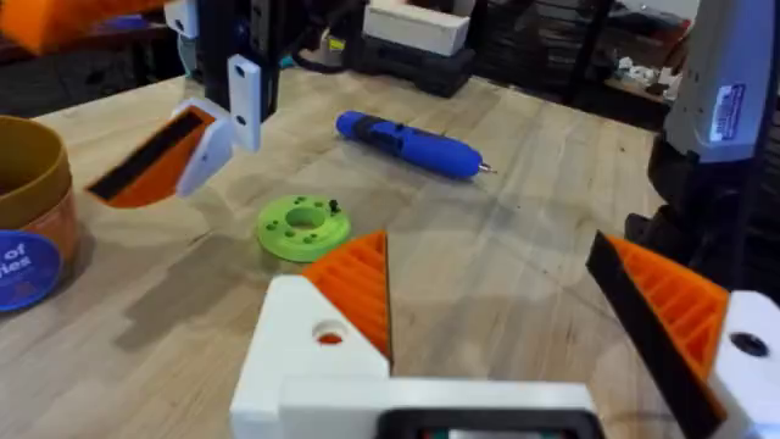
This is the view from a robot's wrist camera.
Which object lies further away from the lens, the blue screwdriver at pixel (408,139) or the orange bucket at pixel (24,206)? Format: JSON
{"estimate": "blue screwdriver"}
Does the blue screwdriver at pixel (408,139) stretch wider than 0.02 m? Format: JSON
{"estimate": true}
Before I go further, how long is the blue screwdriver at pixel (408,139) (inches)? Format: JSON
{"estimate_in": 8.8}
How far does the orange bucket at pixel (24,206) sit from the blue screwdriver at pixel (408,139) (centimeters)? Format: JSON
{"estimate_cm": 40.4}
